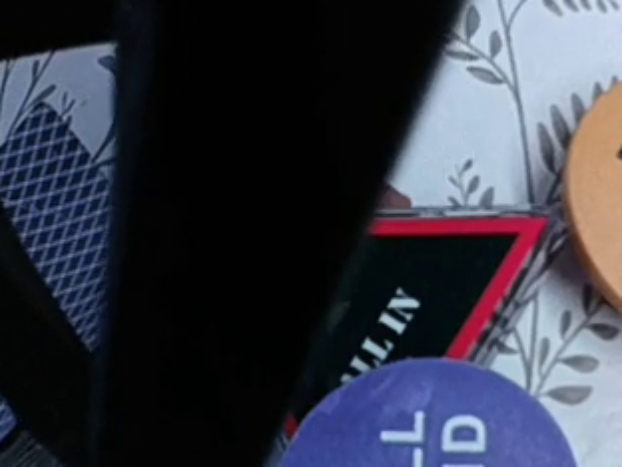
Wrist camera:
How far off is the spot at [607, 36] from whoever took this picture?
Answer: 4.7 inches
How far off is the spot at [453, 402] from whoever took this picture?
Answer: 3.7 inches
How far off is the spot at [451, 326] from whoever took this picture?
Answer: 4.1 inches
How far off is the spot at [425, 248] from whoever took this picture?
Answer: 4.3 inches
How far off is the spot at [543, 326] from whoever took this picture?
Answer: 4.2 inches
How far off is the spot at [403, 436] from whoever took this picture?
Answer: 3.7 inches
